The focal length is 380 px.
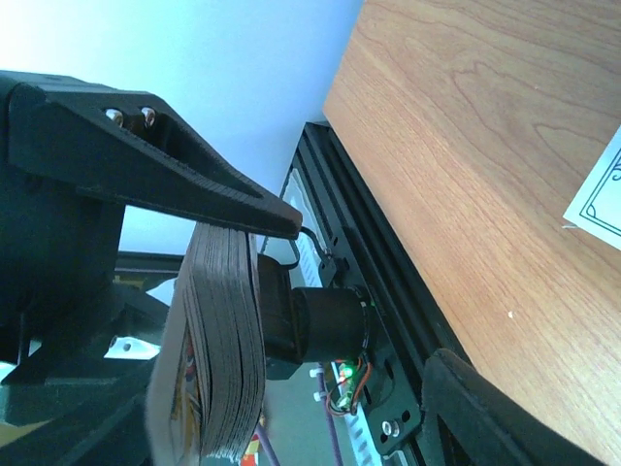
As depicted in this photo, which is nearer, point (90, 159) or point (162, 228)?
point (90, 159)

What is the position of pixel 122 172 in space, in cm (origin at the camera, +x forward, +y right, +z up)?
(10.0, -5.0, 1.6)

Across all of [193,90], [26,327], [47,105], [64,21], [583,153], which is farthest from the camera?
[193,90]

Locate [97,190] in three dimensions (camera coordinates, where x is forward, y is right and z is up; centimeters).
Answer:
(9.9, -5.6, 1.1)

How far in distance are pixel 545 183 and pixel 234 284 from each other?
178 millimetres

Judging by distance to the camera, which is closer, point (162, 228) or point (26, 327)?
point (26, 327)

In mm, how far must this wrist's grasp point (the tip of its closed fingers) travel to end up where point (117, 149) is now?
75

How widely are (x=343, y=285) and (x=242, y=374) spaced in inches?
10.90

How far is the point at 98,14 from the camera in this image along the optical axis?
0.386 m

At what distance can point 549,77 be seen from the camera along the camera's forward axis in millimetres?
197

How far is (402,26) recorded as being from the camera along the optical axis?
32.8 centimetres

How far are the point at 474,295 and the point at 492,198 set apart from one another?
59 millimetres

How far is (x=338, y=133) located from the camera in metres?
0.420

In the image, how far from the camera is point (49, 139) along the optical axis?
0.093 m

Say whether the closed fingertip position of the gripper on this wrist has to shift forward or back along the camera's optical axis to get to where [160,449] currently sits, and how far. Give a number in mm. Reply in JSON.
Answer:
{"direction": "back", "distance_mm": 18}

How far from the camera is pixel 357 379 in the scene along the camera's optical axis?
1.053 ft

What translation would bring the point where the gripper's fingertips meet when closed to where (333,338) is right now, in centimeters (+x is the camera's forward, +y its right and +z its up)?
(20.6, 1.7, -5.0)

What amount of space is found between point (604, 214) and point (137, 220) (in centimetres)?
56.5

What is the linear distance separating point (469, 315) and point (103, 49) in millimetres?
445

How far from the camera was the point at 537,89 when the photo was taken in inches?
7.97

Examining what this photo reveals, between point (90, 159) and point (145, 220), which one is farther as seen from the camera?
point (145, 220)

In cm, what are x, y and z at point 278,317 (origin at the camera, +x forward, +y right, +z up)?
(26.8, -2.3, -6.0)

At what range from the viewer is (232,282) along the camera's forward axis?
8.8cm

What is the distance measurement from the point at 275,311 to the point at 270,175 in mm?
341

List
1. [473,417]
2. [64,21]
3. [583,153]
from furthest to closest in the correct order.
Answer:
[64,21], [583,153], [473,417]

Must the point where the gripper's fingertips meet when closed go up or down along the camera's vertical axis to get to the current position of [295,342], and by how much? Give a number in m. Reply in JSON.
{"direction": "down", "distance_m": 0.047}

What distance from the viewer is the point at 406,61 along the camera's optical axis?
0.317 m
